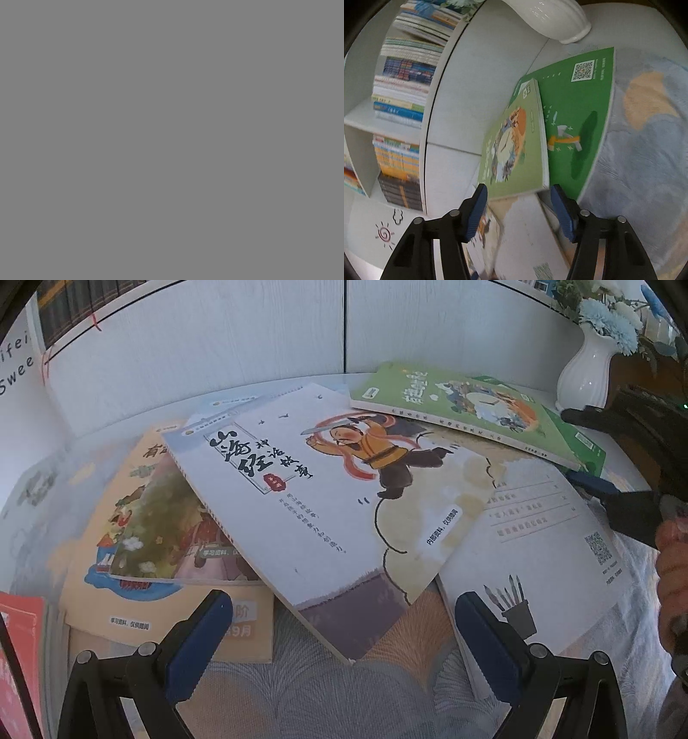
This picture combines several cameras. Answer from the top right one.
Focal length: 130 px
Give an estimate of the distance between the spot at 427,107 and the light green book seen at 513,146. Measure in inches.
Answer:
9.3
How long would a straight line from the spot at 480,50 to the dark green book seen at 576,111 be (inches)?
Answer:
9.2
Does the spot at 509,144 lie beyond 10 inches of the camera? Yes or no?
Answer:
no
